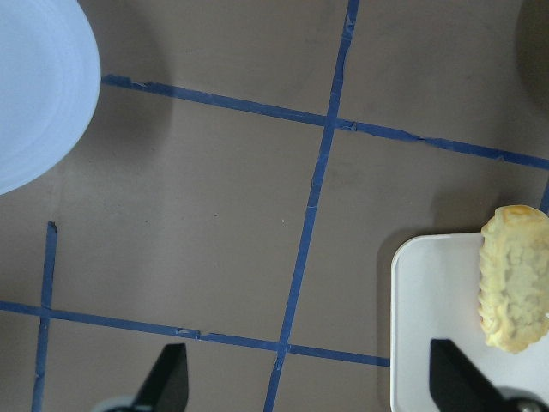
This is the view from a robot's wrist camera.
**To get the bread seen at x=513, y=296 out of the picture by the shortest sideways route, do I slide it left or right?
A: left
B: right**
B

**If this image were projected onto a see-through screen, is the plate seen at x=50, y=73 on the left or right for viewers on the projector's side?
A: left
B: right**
A

